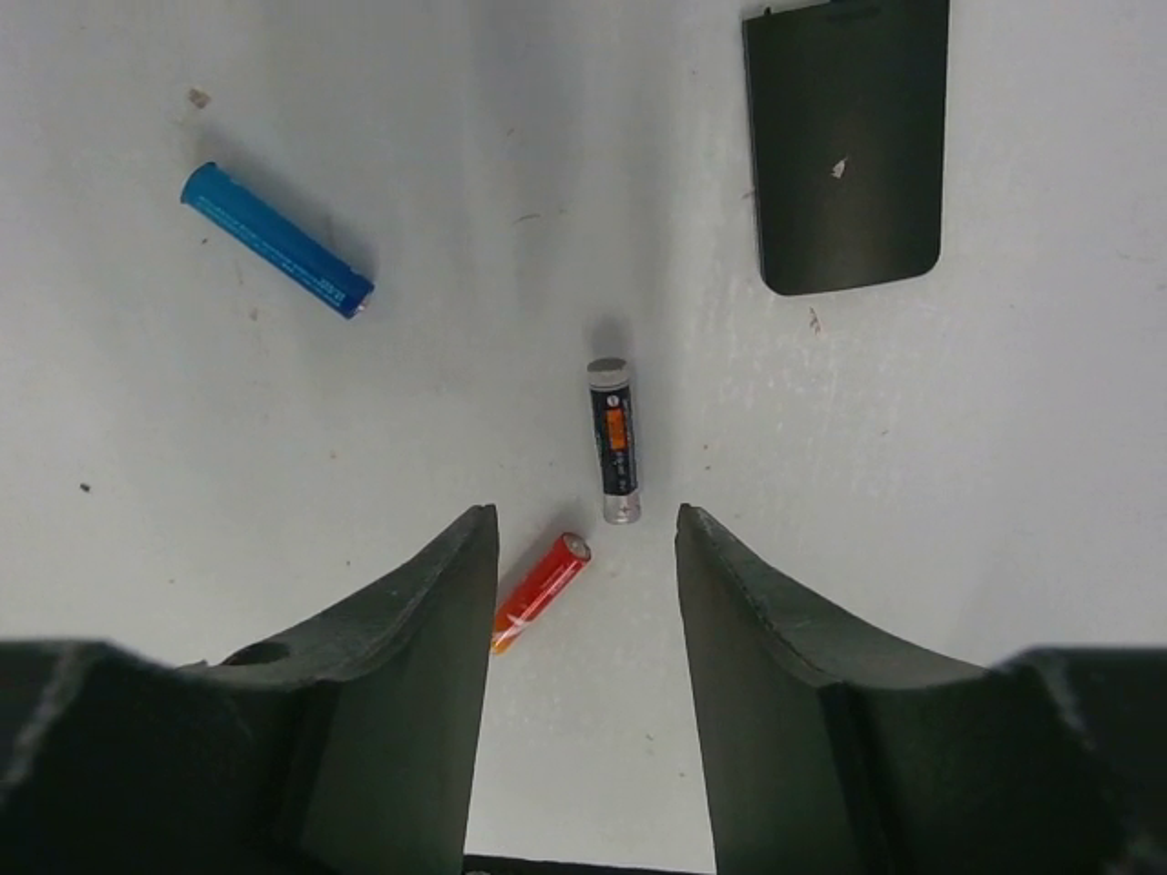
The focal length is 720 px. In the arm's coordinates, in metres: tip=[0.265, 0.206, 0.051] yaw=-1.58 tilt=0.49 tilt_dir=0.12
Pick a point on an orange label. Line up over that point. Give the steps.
Orange label: pixel (617, 436)
Where the gripper would land: (595, 463)
Error right in the picture ≈ 0.006 m
Error up in the picture ≈ 0.008 m
Picture right, in the arm's axes = (cos(yaw), sin(yaw)) = (cos(-1.58), sin(-1.58)) = (-0.009, -1.000)
Picture up, in the arm's axes = (-sin(yaw), cos(yaw)) = (1.000, -0.009)
Move = error right × picture right + error up × picture up = 0.006 × (-0.009, -1.000) + 0.008 × (1.000, -0.009) = (0.008, -0.006) m
New position = tip + move = (0.265, 0.206) + (0.008, -0.006) = (0.273, 0.200) m
Distance to move = √(0.008² + (-0.006)²) = 0.010 m
Lined up to begin with (within 0.02 m)? 0.010 < 0.02, so yes
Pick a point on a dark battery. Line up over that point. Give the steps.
Dark battery: pixel (609, 374)
Where the gripper would land: (595, 463)
Error right in the picture ≈ 0.004 m
Error up in the picture ≈ 0.024 m
Picture right, in the arm's axes = (cos(yaw), sin(yaw)) = (cos(-1.58), sin(-1.58)) = (-0.009, -1.000)
Picture up, in the arm's axes = (-sin(yaw), cos(yaw)) = (1.000, -0.009)
Move = error right × picture right + error up × picture up = 0.004 × (-0.009, -1.000) + 0.024 × (1.000, -0.009) = (0.024, -0.004) m
New position = tip + move = (0.265, 0.206) + (0.024, -0.004) = (0.289, 0.202) m
Distance to move = √(0.024² + (-0.004)²) = 0.024 m
Lined up to begin with (within 0.02 m)? 0.024 ≥ 0.02, so no
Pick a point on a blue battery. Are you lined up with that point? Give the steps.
Blue battery: pixel (212, 192)
Where the gripper would land: (595, 463)
Error right in the picture ≈ -0.081 m
Error up in the picture ≈ 0.065 m
Picture right, in the arm's axes = (cos(yaw), sin(yaw)) = (cos(-1.58), sin(-1.58)) = (-0.009, -1.000)
Picture up, in the arm's axes = (-sin(yaw), cos(yaw)) = (1.000, -0.009)
Move = error right × picture right + error up × picture up = -0.081 × (-0.009, -1.000) + 0.065 × (1.000, -0.009) = (0.066, 0.080) m
New position = tip + move = (0.265, 0.206) + (0.066, 0.080) = (0.331, 0.286) m
Distance to move = √(0.066² + 0.080²) = 0.104 m
Lined up (within 0.02 m)? 0.104 ≥ 0.02, so no
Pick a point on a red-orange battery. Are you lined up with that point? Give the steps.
Red-orange battery: pixel (569, 556)
Where the gripper would land: (595, 463)
Error right in the picture ≈ -0.007 m
Error up in the picture ≈ -0.027 m
Picture right, in the arm's axes = (cos(yaw), sin(yaw)) = (cos(-1.58), sin(-1.58)) = (-0.009, -1.000)
Picture up, in the arm's axes = (-sin(yaw), cos(yaw)) = (1.000, -0.009)
Move = error right × picture right + error up × picture up = -0.007 × (-0.009, -1.000) + (-0.027) × (1.000, -0.009) = (-0.027, 0.007) m
New position = tip + move = (0.265, 0.206) + (-0.027, 0.007) = (0.238, 0.213) m
Distance to move = √((-0.027)² + 0.007²) = 0.028 m
Lined up (within 0.02 m)? 0.028 ≥ 0.02, so no
